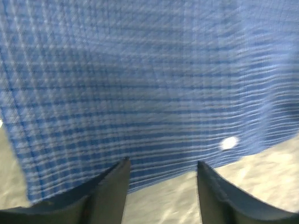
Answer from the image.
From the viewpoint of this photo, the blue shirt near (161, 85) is 18.3 centimetres away.
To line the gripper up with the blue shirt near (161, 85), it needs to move 0.3 centimetres left.
